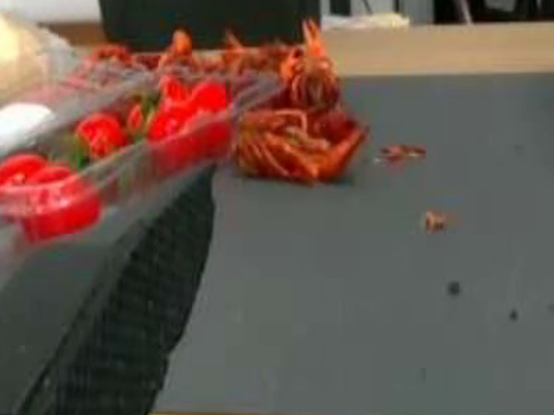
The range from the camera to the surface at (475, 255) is 0.29 metres.
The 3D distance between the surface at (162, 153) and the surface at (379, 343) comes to 0.18 metres.
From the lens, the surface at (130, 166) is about 0.36 metres away.
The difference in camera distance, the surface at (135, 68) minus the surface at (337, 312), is 0.26 metres.
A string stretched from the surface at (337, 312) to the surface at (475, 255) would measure 0.07 metres.
